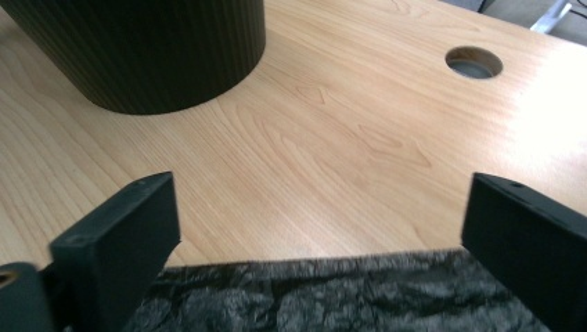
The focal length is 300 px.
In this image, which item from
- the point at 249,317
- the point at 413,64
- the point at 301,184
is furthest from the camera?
the point at 413,64

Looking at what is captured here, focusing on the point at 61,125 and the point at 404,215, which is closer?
the point at 404,215

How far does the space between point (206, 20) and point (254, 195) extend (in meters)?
0.130

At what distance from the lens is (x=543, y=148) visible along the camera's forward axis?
220 millimetres

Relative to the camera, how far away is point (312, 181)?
213 millimetres

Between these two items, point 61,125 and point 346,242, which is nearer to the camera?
point 346,242

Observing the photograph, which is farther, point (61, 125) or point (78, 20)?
point (61, 125)

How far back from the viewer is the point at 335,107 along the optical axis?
0.255 metres

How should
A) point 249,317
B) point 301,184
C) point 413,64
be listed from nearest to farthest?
point 249,317
point 301,184
point 413,64

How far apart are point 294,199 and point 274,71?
0.140 m

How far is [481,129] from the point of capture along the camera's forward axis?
0.233 metres

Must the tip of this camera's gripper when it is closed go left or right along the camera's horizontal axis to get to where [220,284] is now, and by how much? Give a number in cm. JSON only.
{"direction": "left", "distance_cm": 5.1}

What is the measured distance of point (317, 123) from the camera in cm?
24.5

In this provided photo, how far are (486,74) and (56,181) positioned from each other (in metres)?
0.373

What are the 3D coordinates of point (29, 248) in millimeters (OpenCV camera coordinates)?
(-171, 54, 195)

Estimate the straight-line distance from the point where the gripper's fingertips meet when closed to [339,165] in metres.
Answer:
0.111

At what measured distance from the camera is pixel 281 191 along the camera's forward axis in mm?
210

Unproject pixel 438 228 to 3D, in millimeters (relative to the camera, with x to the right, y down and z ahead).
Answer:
(91, 40, 188)

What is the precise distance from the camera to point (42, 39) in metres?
0.211

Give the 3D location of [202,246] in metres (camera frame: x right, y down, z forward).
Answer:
(-0.057, 0.051, 0.189)

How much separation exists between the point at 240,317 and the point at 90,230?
0.126 meters

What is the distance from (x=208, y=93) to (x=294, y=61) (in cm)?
9.0

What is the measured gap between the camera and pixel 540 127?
0.759 feet

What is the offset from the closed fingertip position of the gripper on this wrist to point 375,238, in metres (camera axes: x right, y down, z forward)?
(0.043, 0.039, 0.074)

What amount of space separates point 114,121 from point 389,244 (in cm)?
24.3

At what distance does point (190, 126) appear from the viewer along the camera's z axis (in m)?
0.251

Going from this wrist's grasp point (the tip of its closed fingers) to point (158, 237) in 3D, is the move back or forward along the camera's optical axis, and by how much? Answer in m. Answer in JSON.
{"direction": "back", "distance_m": 0.034}
